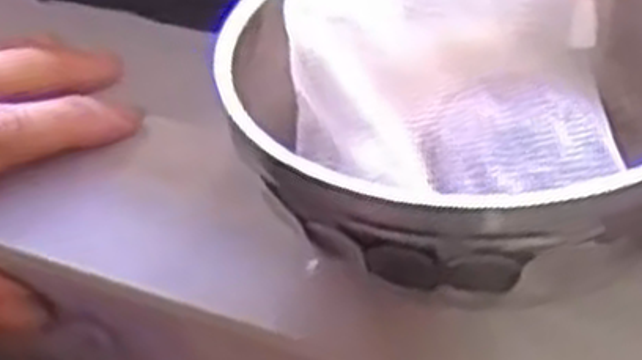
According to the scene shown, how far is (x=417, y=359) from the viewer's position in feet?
1.047

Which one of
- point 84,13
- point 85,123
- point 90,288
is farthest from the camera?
point 84,13

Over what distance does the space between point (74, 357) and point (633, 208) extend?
177mm

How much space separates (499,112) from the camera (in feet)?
1.087

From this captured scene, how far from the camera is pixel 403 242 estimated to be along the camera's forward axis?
0.925ft

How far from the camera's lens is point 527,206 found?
268 millimetres

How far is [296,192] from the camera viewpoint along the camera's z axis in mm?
294

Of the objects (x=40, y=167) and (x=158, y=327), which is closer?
(x=158, y=327)

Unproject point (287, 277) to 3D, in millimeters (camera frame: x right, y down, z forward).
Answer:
(-11, 31, 406)

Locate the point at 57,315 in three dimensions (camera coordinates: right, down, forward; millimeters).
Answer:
(-75, 39, 366)

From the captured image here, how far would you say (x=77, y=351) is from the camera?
37.2 cm

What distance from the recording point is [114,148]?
1.327 ft

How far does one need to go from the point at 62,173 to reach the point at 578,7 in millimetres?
167

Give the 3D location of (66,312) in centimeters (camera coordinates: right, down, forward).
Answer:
(-7.2, 3.7, 36.5)

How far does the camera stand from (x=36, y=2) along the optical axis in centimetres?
48.8

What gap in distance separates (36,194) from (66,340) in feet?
0.184

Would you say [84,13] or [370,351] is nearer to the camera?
[370,351]

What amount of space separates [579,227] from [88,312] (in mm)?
151

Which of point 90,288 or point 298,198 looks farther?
point 90,288

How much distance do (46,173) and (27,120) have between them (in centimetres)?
2.1

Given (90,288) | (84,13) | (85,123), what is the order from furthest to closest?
(84,13) > (85,123) > (90,288)

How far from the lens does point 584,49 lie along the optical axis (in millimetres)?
355

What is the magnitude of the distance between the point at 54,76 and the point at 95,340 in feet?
0.302
